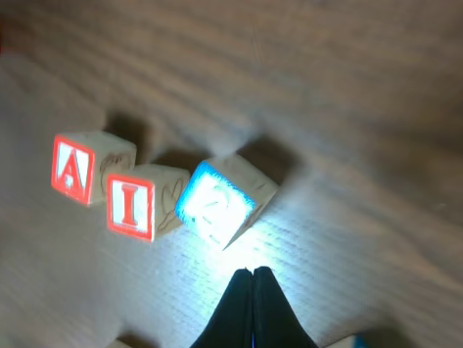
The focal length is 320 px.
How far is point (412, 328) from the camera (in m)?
0.14
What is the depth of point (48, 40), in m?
0.20
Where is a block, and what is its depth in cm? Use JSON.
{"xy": [228, 192], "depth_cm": 13.0}
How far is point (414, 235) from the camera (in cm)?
13.3
